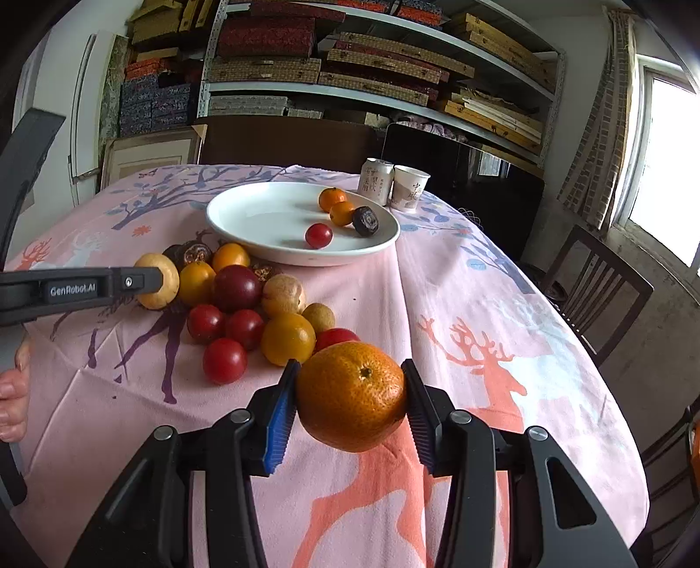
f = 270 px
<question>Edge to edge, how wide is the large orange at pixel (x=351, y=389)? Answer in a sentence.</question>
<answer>I'd estimate 0.041 metres.</answer>
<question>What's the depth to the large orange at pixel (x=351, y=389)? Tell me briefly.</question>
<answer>About 0.088 metres from the camera.</answer>
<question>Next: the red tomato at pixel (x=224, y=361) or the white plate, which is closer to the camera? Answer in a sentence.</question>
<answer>I'd say the red tomato.</answer>
